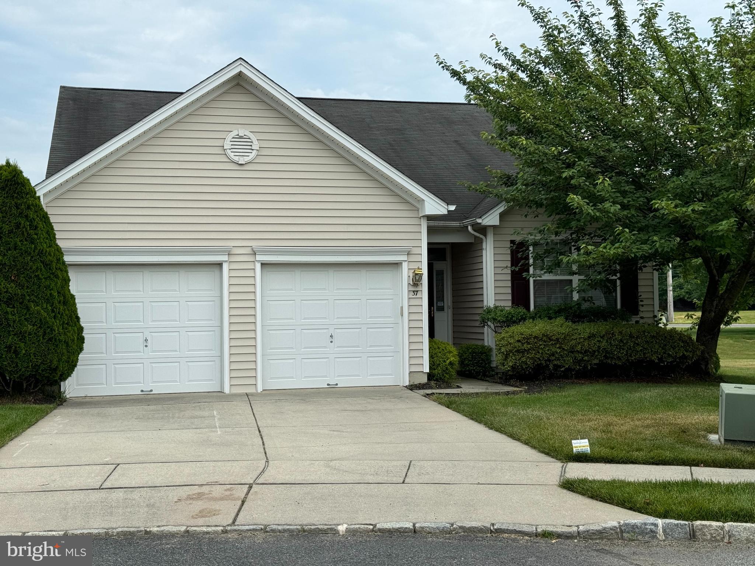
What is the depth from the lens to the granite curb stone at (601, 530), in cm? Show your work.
Edges: (578, 530), (620, 530)
Physical size parallel to the image plane ≈ 30.8 cm
Apparent size = 620 − 578 = 42 px
Focal length ≈ 780 px
Distance = focal length × physical size ÷ apparent size = 780 × 30.8 ÷ 42 = 572.0 cm
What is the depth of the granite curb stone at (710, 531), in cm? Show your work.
Edges: (693, 530), (723, 531)
Physical size parallel to the image plane ≈ 22.1 cm
Apparent size = √((723 − 693)² + (531 − 530)²) = 30 px
Distance = focal length × physical size ÷ apparent size = 780 × 22.1 ÷ 30 = 574.6 cm
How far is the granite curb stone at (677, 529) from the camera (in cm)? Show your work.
Edges: (662, 529), (690, 529)
Physical size parallel to the image plane ≈ 20.8 cm
Apparent size = 690 − 662 = 28 px
Distance = focal length × physical size ÷ apparent size = 780 × 20.8 ÷ 28 = 579.4 cm
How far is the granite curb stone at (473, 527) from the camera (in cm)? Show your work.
Edges: (452, 527), (490, 528)
Physical size parallel to the image plane ≈ 28.8 cm
Apparent size = √((490 − 452)² + (528 − 527)²) = 38 px
Distance = focal length × physical size ÷ apparent size = 780 × 28.8 ÷ 38 = 591.2 cm
